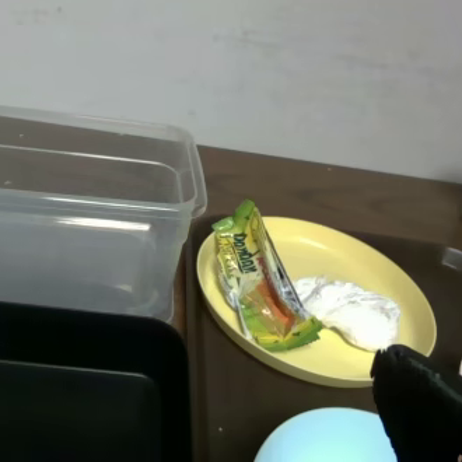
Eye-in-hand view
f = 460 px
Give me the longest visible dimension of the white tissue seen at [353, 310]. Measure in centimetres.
7.6 centimetres

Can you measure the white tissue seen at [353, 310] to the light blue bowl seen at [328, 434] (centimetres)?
12.0 centimetres

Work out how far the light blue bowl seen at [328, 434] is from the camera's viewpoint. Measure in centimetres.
23.0 centimetres

